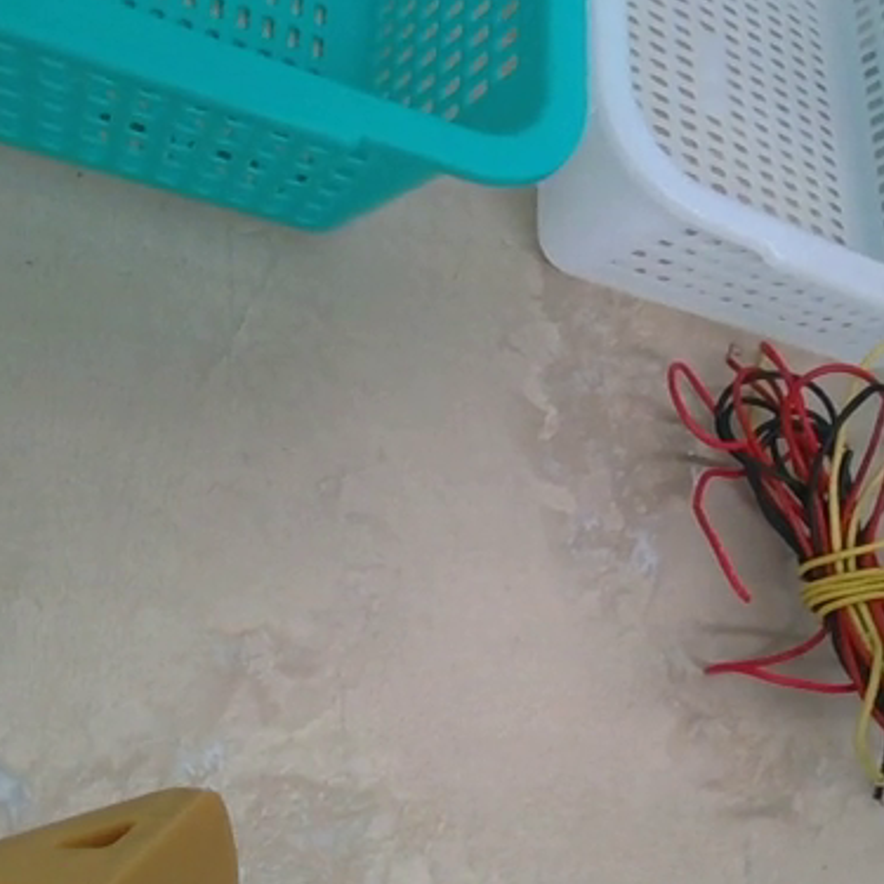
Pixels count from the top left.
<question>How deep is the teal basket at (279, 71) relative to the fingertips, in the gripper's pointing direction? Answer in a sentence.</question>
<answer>The fingertips would draw even with the teal basket at (279, 71) after a forward move of 15.4 centimeters.</answer>
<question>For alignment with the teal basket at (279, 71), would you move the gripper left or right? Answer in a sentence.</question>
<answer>To line up with the teal basket at (279, 71), the gripper must shift left.</answer>
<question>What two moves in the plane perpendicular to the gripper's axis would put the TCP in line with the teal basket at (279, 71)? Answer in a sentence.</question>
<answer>The in-plane displacement from the gripper axis to the teal basket at (279, 71) amounts to 6.2 centimeters to the left and 6.5 centimeters up.</answer>
